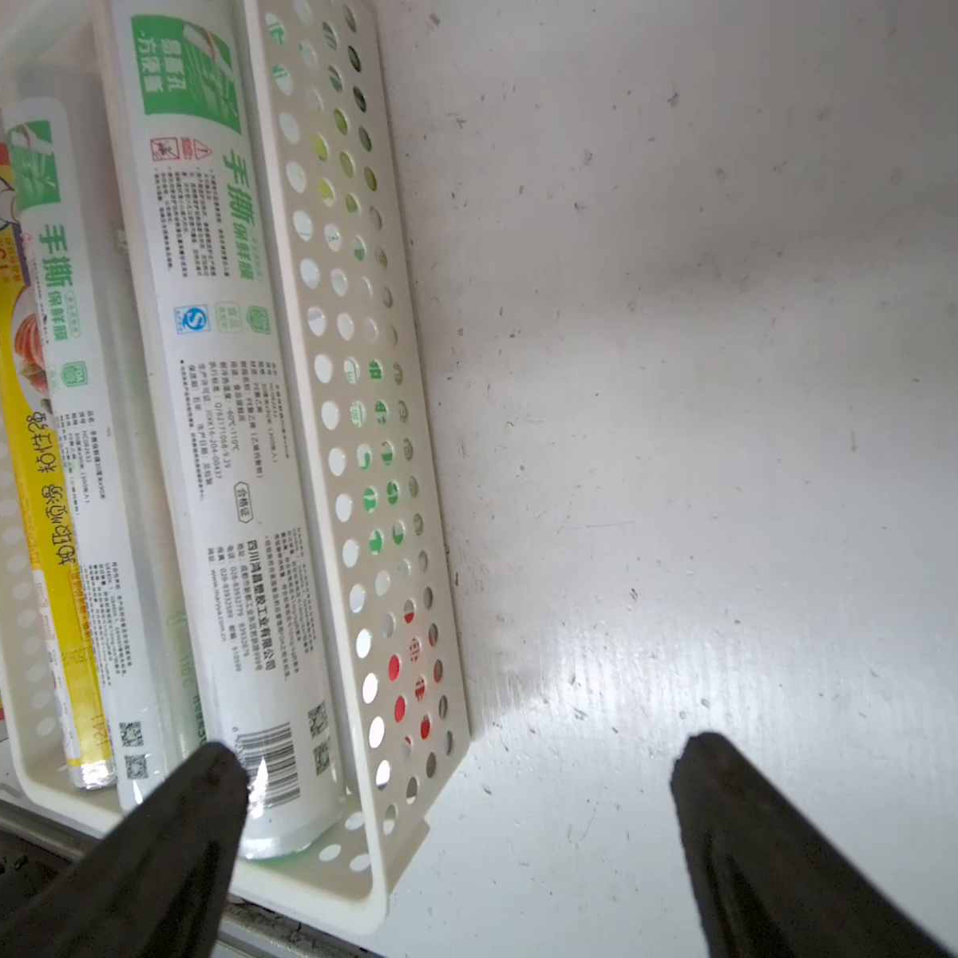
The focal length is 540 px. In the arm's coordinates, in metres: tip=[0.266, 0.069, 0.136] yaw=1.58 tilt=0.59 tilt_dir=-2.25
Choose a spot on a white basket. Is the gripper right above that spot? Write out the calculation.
White basket: at (328, 886)
Spot straight below the gripper: (597, 580)
Offset right in the picture ≈ -0.073 m
Offset up in the picture ≈ -0.092 m
Picture right, in the arm's axes = (cos(yaw), sin(yaw)) = (cos(1.58), sin(1.58)) = (-0.009, 1.000)
Picture up, in the arm's axes = (-sin(yaw), cos(yaw)) = (-1.000, -0.009)
Move = offset right × picture right + offset up × picture up = -0.073 × (-0.009, 1.000) + (-0.092) × (-1.000, -0.009) = (0.093, -0.072) m
Target = tip + move = (0.266, 0.069) + (0.093, -0.072) = (0.359, -0.003) m
Distance to move = √(0.093² + (-0.072)²) = 0.118 m
Lined up (within 0.02 m)? 0.118 ≥ 0.02, so no
